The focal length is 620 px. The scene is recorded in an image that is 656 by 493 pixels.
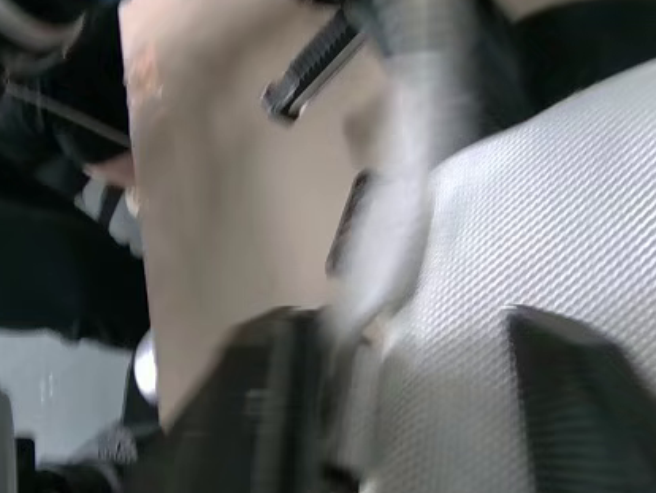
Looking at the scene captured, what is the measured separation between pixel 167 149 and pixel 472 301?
261 mm

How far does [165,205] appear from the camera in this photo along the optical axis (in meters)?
0.315

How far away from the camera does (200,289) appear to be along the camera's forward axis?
27.8 centimetres

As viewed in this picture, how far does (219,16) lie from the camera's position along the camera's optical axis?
1.116 feet

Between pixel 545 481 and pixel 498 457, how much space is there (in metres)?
0.018

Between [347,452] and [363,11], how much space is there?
0.128 meters

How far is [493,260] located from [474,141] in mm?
36

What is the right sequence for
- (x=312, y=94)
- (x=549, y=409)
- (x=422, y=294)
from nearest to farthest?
(x=549, y=409), (x=422, y=294), (x=312, y=94)

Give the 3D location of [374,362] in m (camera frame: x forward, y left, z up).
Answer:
(0.104, -0.008, -0.020)

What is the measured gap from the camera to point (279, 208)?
0.261m

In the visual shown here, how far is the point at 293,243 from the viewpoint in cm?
24.9

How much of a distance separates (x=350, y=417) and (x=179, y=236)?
0.713 ft

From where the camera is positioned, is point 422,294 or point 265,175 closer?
point 422,294

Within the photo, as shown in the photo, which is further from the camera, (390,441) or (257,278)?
(257,278)

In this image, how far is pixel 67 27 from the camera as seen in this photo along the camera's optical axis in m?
0.279

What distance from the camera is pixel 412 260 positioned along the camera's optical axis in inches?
4.51

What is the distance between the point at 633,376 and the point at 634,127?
6.2 cm

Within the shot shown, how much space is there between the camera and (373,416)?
0.101 meters

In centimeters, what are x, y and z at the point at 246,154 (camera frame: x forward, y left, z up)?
(28.7, 3.7, 4.2)

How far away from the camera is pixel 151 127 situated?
13.76 inches

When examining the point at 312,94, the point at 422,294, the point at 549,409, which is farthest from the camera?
the point at 312,94

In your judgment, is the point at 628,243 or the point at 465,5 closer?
the point at 628,243

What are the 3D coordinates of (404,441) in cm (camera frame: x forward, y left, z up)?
(9.8, -1.2, -3.1)
